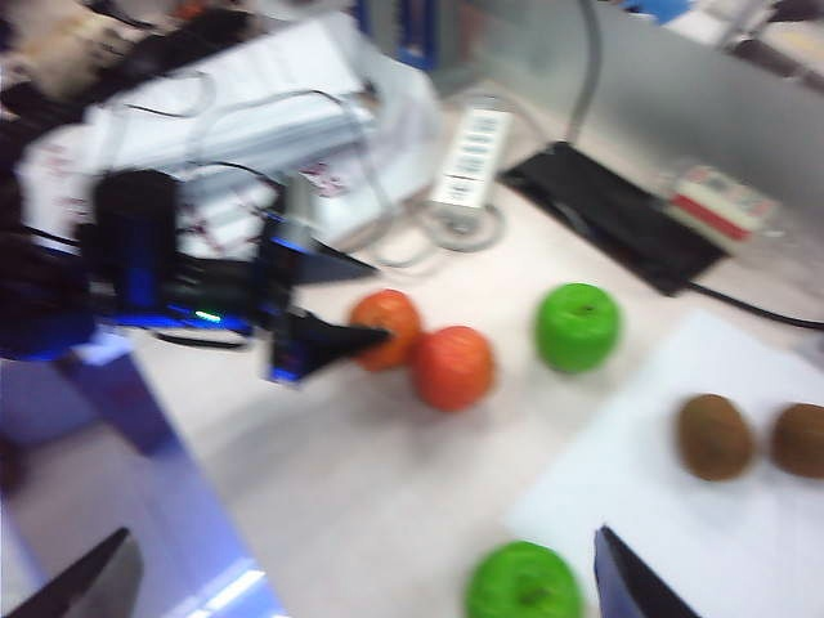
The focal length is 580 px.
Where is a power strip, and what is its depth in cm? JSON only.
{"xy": [458, 196], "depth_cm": 65.1}
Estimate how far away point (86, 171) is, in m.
0.657
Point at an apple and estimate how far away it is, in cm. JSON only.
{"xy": [580, 316], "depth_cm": 50.6}
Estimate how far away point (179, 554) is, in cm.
123.2
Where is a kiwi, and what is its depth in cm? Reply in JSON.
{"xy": [716, 444], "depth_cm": 45.3}
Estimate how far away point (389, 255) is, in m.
0.659
